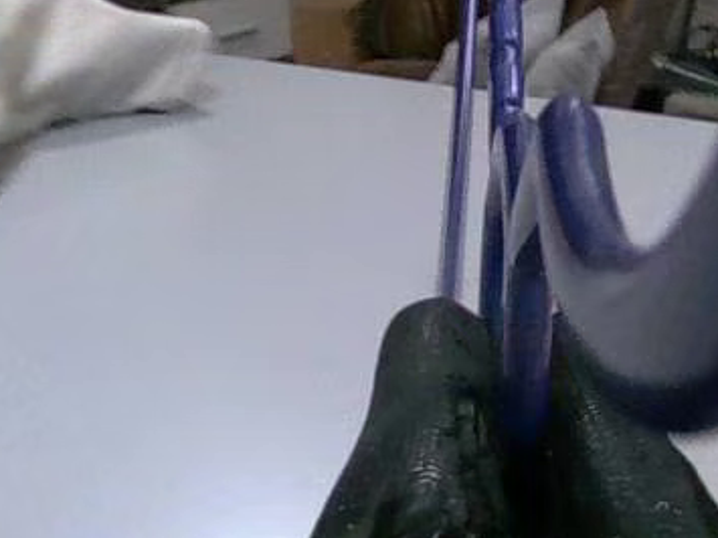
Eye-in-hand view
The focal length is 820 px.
Prompt: dist the surface at (411,482) to the surface at (688,397)?
Response: 2.3cm.

Prompt: Tell me how far into the scene the surface at (124,49) sits, measured from the camera.
Response: 67.0cm.

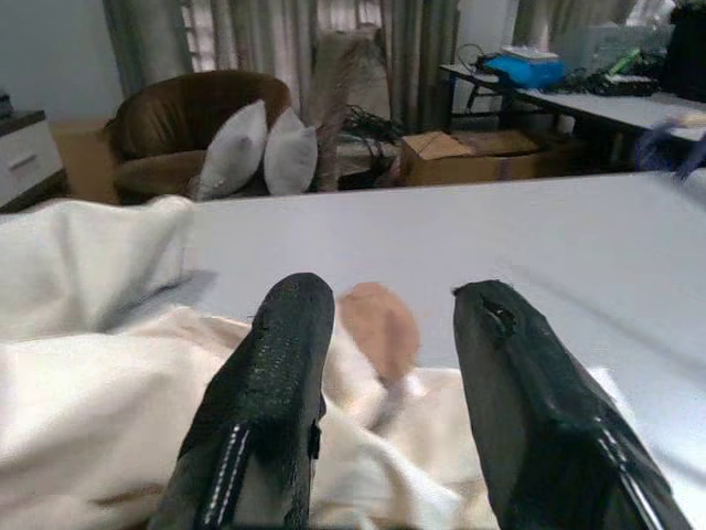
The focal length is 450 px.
Prompt: dist the surface at (322,362) to the surface at (52,207)?
Response: 33.0cm.

Prompt: Tell me how far into the scene the surface at (322,362) sits, measured from the camera.
Response: 8.3cm.

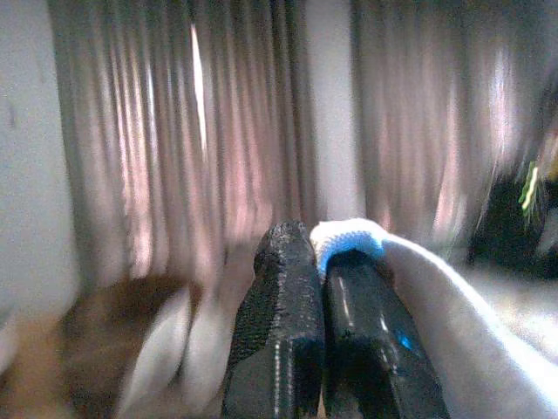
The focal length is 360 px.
Prompt: dist the surface at (292,314) to the surface at (325,316)?
Response: 0.9cm.

Prompt: Tell me how far into the scene the surface at (284,282) sits, measured from the camera.
Response: 6.7cm.

